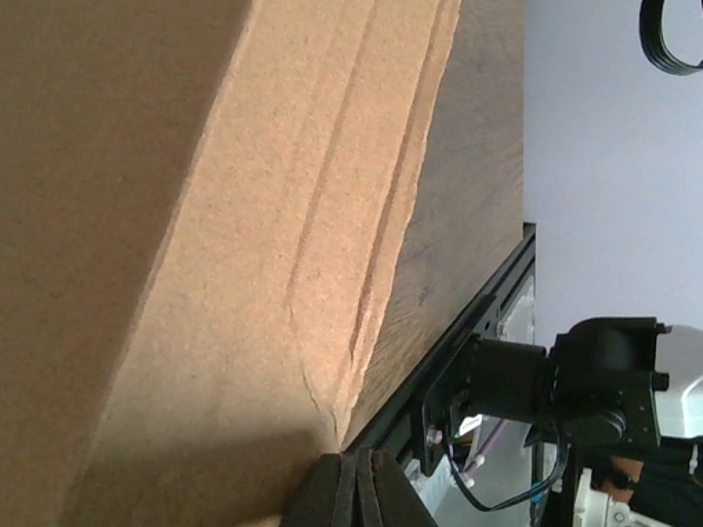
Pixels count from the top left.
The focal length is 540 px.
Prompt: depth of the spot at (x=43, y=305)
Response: ~68 mm

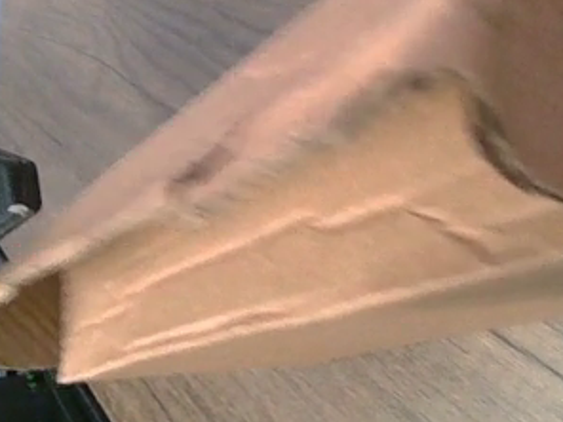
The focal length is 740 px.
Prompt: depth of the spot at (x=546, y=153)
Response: ~70 mm

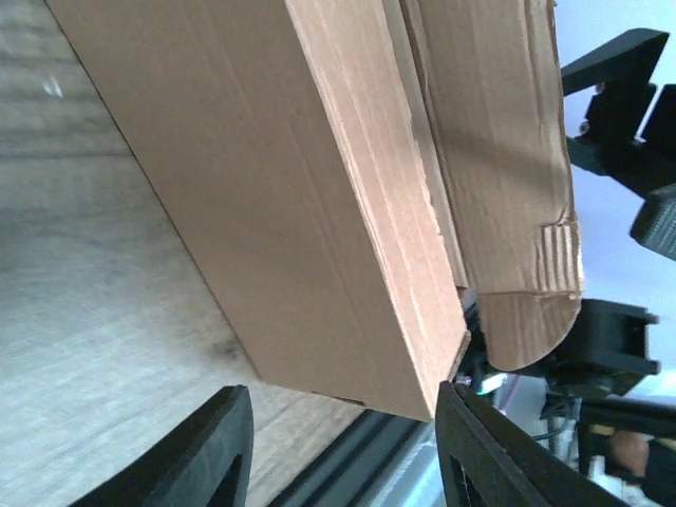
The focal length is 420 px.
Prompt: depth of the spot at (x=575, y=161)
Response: ~207 mm

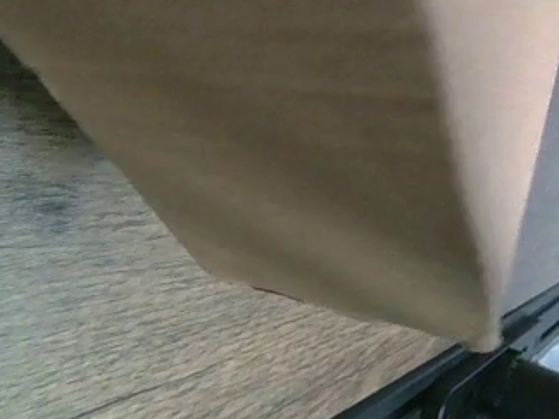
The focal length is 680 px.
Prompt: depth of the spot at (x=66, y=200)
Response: ~125 mm

